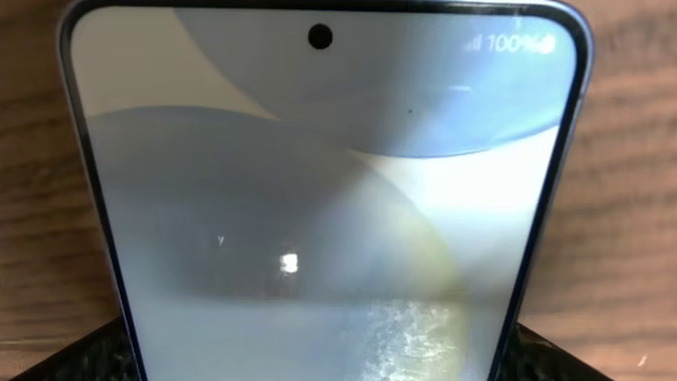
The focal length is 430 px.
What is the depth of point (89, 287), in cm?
9.1
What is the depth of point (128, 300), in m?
0.080
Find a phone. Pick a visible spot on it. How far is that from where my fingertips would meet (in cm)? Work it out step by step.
Where the fingertips would meet: pixel (317, 340), depth ≈ 9.5 cm
Phone: pixel (325, 132), depth ≈ 6.4 cm
Forward = object depth - fingertip depth = 6.4 - 9.5 = -3.1 cm
Right of the fingertips ≈ 0.2 cm
Down from the fingertips ≈ -4.2 cm
Straight-line distance = √(forward² + right² + down²) = √((-3.1)² + 0.2² + (-4.2)²) = 5.2 cm
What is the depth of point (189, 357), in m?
0.086
